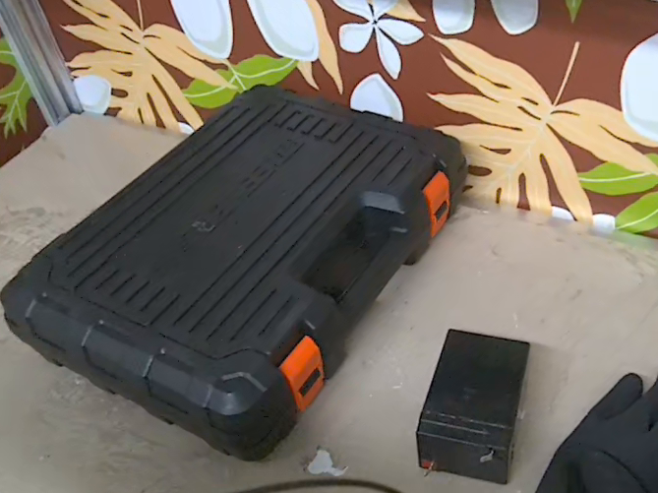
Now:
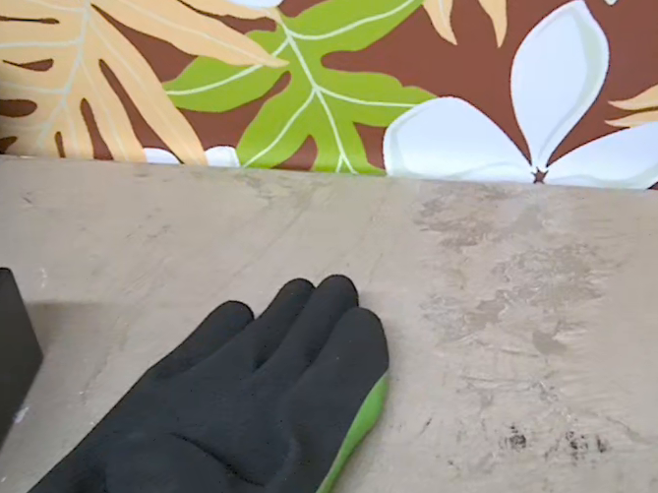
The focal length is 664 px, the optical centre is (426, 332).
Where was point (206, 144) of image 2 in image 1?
[595, 211]
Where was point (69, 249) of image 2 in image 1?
[525, 300]
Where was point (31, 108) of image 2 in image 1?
[488, 173]
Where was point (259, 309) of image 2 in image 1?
[647, 383]
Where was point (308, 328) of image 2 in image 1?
out of view
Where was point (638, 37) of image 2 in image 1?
out of view
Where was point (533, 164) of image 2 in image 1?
out of view
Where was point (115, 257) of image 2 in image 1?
[552, 312]
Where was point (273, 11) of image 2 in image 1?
out of view
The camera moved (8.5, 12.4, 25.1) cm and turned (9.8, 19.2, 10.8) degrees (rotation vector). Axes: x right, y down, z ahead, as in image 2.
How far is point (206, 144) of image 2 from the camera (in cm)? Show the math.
Match in image 1: (595, 211)
Lens distortion: small, but non-square pixels can throw off triangulation
Depth ≈ 48.8 cm
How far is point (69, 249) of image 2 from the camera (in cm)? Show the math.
Match in image 1: (525, 300)
Lens distortion: small
Without the rotation = (525, 300) rotated by (-9.8, -19.2, -10.8) degrees = (304, 418)
Shift in x = 304 − 69 = 235 px
Pixels from centre = 304 − 426 = -122 px
Depth = (focal length × move right − pixels from centre × move ahead) ÷ shift = (664 × 8.5 − (-122) × 25.1) ÷ 235 = (5644 − (-3062.2)) ÷ 235 = 8706.2 ÷ 235 = 37.0 cm
